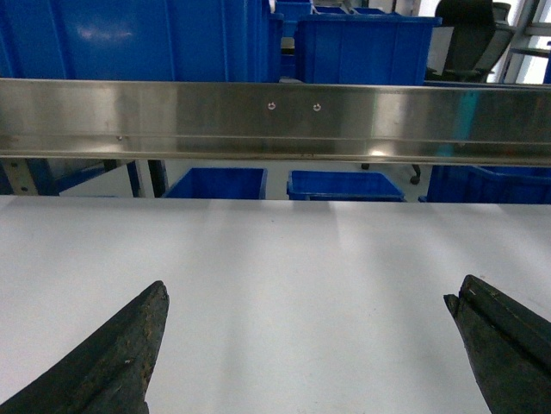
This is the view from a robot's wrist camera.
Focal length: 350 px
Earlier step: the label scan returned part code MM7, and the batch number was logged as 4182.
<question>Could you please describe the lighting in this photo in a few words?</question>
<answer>Bright and fairly even</answer>
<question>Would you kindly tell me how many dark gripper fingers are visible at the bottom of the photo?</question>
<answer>There are two dark gripper fingers visible.</answer>
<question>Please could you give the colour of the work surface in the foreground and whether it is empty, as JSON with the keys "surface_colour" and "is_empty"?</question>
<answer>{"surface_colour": "white", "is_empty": true}</answer>
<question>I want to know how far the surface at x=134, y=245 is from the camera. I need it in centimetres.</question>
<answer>approx. 44.6 cm</answer>
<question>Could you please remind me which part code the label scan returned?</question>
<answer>The label scan returned part code MM7.</answer>
